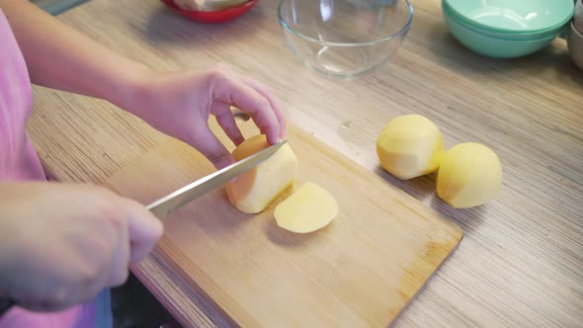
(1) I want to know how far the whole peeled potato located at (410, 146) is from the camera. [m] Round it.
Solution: Roughly 0.61 metres
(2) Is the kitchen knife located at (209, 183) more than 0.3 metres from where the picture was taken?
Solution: Yes
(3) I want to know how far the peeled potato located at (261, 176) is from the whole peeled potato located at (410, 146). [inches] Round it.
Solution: Roughly 6 inches
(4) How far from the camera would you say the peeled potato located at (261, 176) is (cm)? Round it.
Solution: Roughly 59 centimetres
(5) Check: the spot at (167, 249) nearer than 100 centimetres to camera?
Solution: Yes
